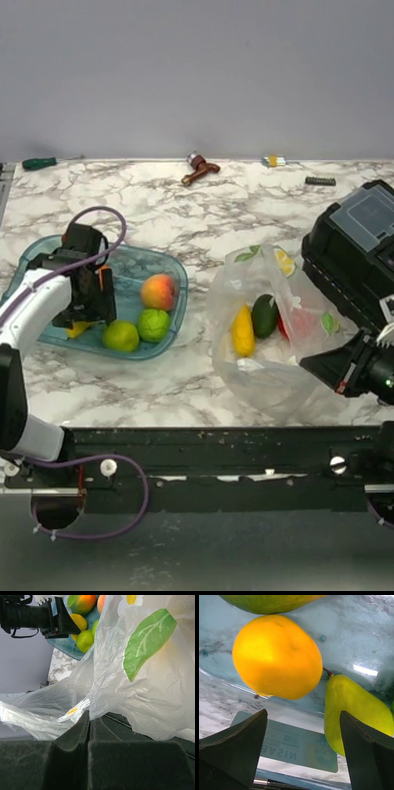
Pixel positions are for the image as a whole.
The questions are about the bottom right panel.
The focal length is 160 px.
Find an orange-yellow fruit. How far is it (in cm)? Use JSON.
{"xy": [276, 656], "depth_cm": 11.5}
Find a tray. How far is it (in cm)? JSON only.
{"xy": [374, 639], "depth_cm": 16.4}
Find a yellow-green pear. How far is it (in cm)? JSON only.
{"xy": [353, 711], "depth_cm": 15.0}
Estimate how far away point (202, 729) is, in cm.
24.3
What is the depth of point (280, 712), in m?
0.219
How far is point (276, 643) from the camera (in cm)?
11.5
